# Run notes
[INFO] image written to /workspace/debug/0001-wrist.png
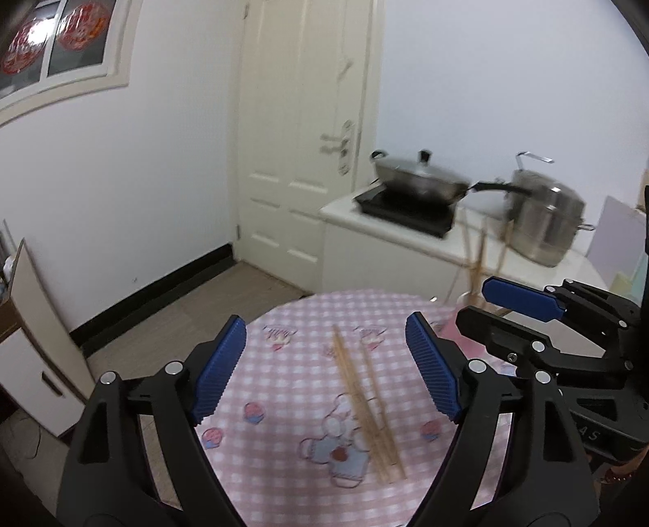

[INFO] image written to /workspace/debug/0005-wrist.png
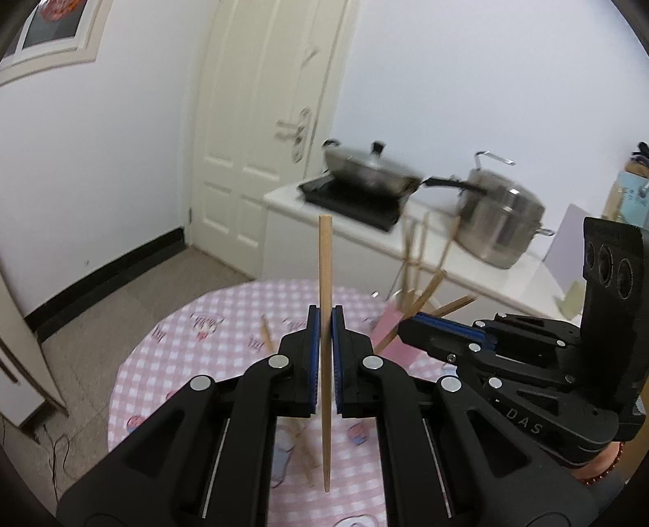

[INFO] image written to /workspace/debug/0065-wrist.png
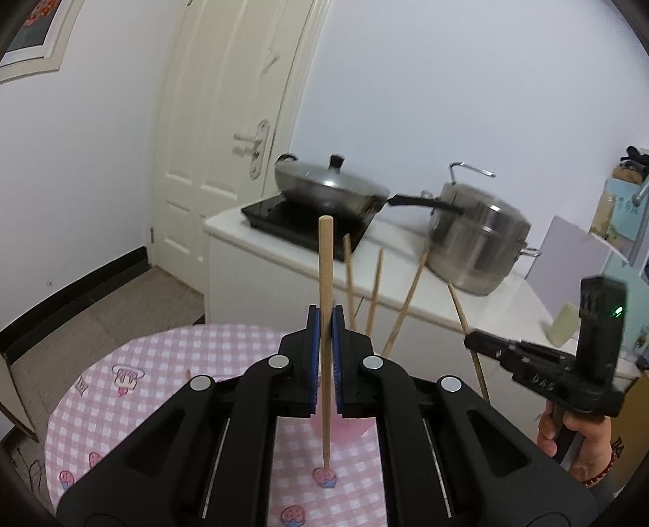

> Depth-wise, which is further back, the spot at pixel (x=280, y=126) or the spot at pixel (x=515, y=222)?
the spot at pixel (x=280, y=126)
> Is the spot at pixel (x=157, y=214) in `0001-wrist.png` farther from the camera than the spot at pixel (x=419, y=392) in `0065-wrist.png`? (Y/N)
Y
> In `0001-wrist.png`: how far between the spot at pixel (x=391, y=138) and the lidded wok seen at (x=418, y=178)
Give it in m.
0.449 m
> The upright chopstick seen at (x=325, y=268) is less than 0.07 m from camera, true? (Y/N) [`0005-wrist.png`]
N
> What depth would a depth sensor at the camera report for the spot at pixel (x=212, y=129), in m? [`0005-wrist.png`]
1.195 m
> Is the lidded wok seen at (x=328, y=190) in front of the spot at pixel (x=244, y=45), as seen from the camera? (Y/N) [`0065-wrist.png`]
Y
